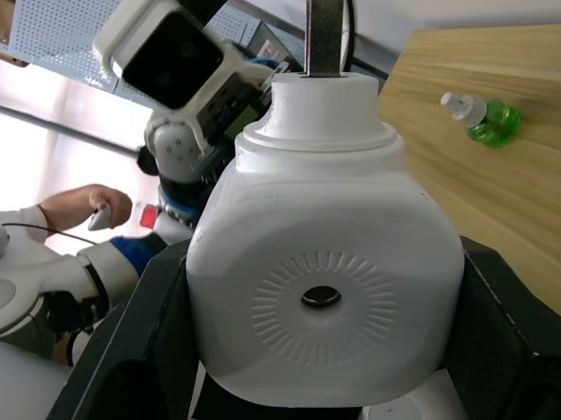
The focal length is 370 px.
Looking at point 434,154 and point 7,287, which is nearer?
point 7,287

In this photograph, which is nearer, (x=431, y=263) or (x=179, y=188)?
(x=431, y=263)

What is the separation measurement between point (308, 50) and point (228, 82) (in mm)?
119

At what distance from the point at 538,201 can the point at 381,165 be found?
0.319 metres

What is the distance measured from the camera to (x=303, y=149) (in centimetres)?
7.2

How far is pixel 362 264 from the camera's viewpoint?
72 millimetres

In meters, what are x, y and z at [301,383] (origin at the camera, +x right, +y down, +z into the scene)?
(0.005, 0.039, 0.084)

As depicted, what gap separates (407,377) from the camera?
0.081m

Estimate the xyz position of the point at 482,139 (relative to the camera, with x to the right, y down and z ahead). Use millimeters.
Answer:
(210, -73, 382)

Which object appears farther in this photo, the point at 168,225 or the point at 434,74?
the point at 434,74

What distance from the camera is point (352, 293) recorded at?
7.5cm

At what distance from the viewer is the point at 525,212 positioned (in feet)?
1.068

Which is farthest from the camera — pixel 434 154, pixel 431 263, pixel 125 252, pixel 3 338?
pixel 434 154

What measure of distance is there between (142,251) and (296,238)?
30.0cm

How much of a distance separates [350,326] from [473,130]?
371 millimetres

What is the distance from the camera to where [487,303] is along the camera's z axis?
0.221 feet

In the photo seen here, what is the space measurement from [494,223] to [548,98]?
12.9 centimetres

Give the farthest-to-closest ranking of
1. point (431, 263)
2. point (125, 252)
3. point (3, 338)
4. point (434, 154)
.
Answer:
point (434, 154) > point (125, 252) > point (3, 338) > point (431, 263)

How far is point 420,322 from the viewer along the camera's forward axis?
0.076m

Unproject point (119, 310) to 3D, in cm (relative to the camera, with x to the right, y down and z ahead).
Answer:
(-2.9, 1.8, 6.6)

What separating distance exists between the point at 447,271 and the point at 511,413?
2.5 cm

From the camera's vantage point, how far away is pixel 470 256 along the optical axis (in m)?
0.077

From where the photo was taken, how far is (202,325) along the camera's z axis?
0.078 m
